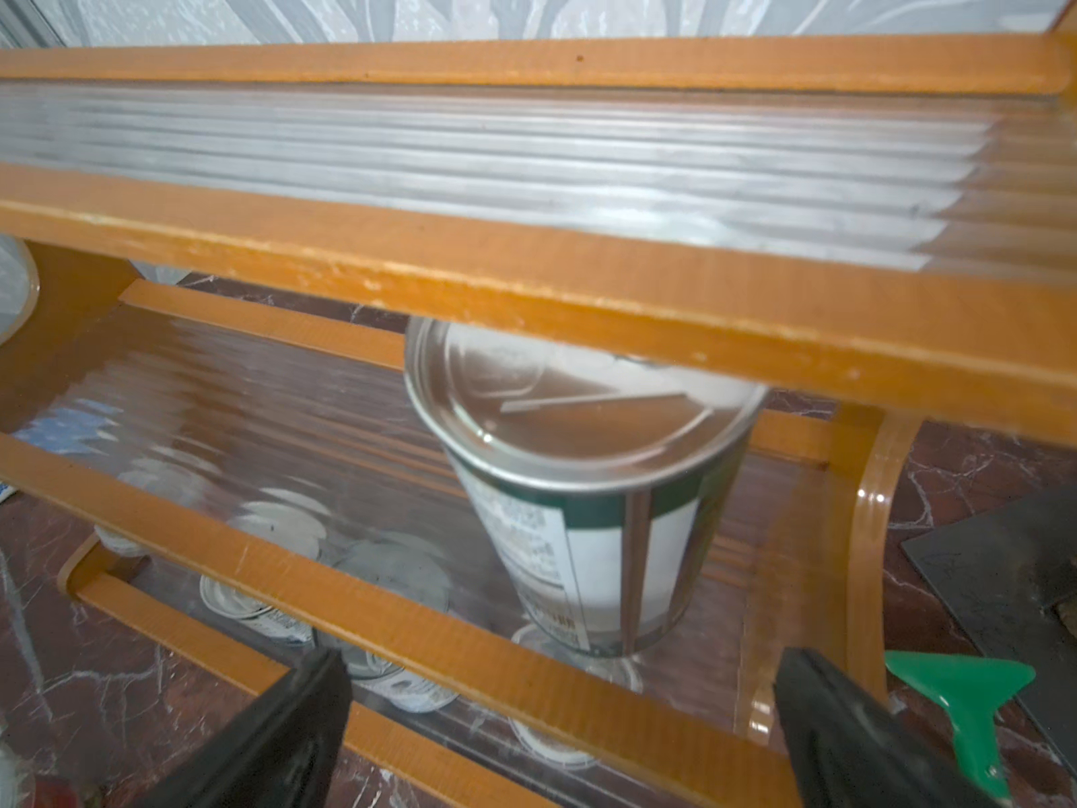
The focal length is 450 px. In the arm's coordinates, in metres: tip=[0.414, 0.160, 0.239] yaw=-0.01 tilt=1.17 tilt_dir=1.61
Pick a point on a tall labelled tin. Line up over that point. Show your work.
Tall labelled tin: at (594, 503)
Where the gripper would land: (587, 722)
Gap right in the image ≈ 0.010 m
Gap up in the image ≈ 0.014 m
Image right, in the arm's axes = (cos(yaw), sin(yaw)) = (cos(-0.01), sin(-0.01)) = (1.000, -0.010)
Image up, in the arm's axes = (-sin(yaw), cos(yaw)) = (0.010, 1.000)
Move = gap right * image right + gap up * image up = 0.010 * (1.000, -0.010) + 0.014 * (0.010, 1.000) = (0.010, 0.014) m
Target = tip + move = (0.414, 0.160) + (0.010, 0.014) = (0.424, 0.174) m
Distance to move = sqrt(0.010^2 + 0.014^2) = 0.017 m
Already lined up (within 0.02 m)? 0.017 < 0.02, so yes
